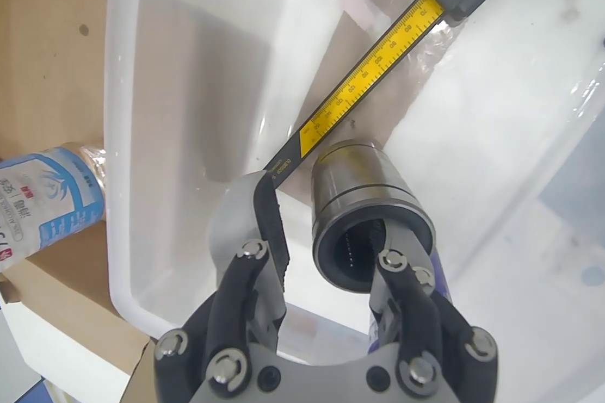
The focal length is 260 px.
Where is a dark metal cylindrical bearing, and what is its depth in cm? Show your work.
Position in the image: (358, 190)
Endpoints: (313, 242), (405, 184)
Size in pixels = √((405 − 313)² + (242 − 184)²) = 109 px
Real size ≈ 5.0 cm
Depth = focal length × real size ÷ size in pixels = 260 × 5.0 ÷ 109 = 11.9 cm
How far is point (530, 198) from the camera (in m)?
0.155
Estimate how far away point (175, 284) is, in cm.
14.7
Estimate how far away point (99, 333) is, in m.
0.286
